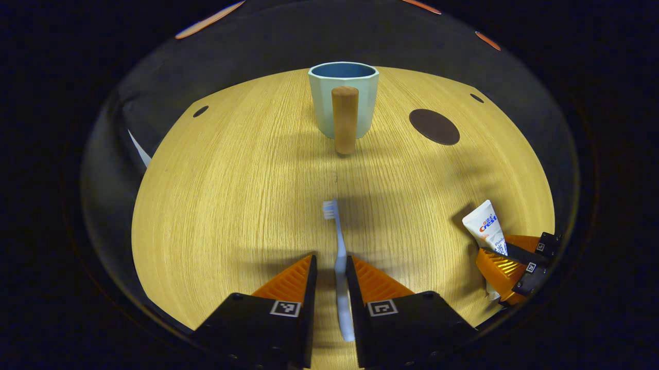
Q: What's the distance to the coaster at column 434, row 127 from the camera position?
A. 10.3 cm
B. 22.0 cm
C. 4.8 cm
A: B.
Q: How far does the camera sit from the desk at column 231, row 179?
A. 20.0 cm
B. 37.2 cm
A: A.
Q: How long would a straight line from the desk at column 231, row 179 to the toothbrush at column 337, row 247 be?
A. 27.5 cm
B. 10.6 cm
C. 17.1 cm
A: C.
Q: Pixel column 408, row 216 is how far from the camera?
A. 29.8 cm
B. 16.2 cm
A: B.
